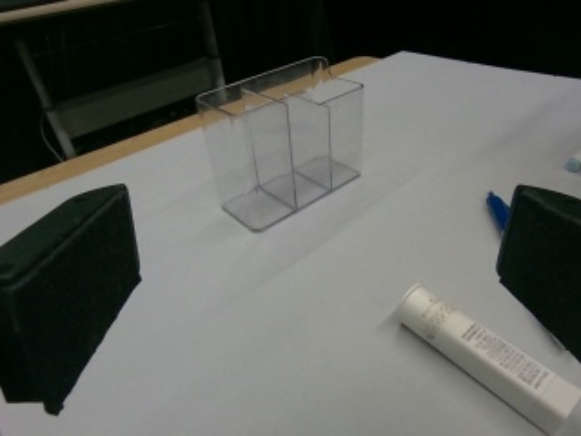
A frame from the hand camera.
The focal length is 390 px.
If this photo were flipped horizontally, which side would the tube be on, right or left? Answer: left
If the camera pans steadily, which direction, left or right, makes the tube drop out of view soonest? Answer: left
